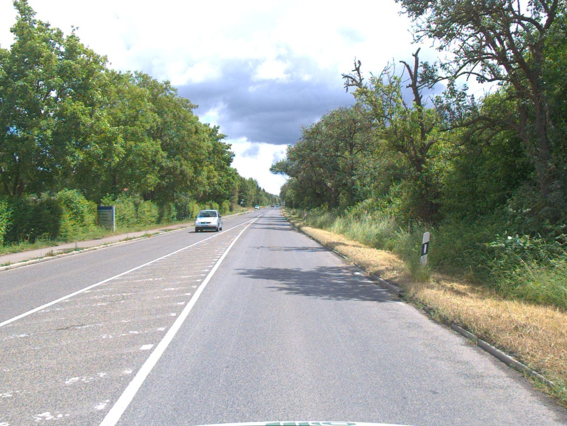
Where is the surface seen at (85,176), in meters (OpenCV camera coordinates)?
(-9.86, -1.71, 28.53)

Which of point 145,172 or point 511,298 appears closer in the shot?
point 511,298

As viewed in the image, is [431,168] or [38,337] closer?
[38,337]

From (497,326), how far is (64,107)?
72.8ft

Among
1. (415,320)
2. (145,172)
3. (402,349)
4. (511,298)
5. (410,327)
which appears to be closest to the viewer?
(402,349)

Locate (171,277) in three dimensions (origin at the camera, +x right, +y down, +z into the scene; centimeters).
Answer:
(-254, 137, 1292)

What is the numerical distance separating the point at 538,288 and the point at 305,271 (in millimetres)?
6137

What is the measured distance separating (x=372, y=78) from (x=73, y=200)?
18569mm

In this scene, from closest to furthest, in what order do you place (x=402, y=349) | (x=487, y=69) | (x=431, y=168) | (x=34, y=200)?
(x=402, y=349)
(x=487, y=69)
(x=431, y=168)
(x=34, y=200)

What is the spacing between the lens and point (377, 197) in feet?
111

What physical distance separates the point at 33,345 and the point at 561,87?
40.4 ft

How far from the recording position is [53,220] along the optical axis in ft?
93.3

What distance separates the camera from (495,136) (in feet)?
51.9

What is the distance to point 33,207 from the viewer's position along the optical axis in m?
25.5

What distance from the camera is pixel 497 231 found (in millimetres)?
13976

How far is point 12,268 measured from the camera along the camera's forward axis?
16239 millimetres

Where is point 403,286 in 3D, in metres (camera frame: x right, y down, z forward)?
(2.33, 1.36, 11.14)

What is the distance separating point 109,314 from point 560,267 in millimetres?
7029

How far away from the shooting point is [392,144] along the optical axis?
73.0 ft

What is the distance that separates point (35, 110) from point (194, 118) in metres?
37.7

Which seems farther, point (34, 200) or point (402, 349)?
point (34, 200)

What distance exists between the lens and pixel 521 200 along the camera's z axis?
13.5 m

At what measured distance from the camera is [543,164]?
1237 cm
